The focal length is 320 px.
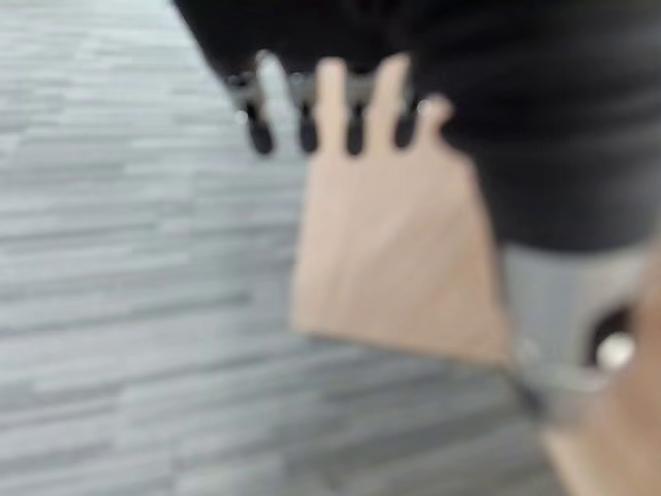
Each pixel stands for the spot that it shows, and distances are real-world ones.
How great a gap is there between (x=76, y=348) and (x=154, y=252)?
0.194 metres

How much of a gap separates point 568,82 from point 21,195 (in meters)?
0.901

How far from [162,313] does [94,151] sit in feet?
1.591

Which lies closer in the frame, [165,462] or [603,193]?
[603,193]

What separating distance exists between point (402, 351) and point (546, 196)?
471 millimetres

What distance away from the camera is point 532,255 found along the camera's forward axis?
9.8 cm

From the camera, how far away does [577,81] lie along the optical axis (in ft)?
0.207

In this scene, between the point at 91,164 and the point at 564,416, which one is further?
the point at 91,164

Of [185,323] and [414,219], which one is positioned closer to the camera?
[414,219]

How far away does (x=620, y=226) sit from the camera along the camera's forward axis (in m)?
0.097

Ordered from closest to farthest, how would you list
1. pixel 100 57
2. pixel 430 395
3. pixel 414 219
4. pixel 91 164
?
pixel 414 219 → pixel 430 395 → pixel 91 164 → pixel 100 57

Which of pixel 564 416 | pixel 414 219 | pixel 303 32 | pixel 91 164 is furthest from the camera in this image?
pixel 91 164

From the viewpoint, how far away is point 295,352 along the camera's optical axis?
0.507m

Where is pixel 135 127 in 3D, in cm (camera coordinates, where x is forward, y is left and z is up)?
(80.4, 50.0, 34.6)

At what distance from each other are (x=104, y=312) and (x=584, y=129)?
0.627 metres

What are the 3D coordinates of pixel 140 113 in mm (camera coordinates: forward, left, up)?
(840, 509, 399)

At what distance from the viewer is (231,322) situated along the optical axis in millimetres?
526

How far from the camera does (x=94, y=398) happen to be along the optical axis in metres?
0.445

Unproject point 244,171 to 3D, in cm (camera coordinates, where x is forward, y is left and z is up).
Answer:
(75.5, 21.8, 22.4)

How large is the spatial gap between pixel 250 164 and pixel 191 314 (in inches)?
15.84

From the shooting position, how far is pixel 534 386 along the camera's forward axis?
0.128 metres

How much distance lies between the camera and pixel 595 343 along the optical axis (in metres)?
0.115

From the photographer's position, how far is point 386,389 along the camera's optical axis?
486mm
